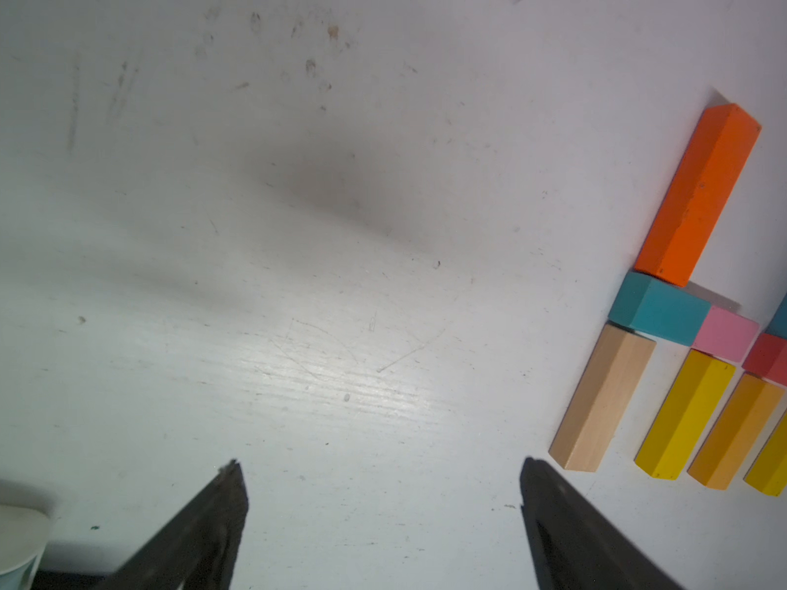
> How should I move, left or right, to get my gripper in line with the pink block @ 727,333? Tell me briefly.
Right.
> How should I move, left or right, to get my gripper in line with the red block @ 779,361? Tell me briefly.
Right.
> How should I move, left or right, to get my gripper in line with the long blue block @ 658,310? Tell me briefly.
Right.
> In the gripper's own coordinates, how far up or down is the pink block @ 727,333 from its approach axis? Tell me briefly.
The gripper should go 3 cm down.
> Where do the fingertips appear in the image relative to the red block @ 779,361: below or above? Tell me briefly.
In the image, the fingertips are below the red block @ 779,361.
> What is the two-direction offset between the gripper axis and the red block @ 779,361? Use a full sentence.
It's 29 cm right and 7 cm down in the gripper's frame.
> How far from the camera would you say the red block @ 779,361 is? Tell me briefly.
I'd estimate 25 cm.
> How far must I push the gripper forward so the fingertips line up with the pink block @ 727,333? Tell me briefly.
The pink block @ 727,333: 12 cm.
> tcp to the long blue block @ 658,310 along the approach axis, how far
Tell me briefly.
10 cm in the pointing direction.
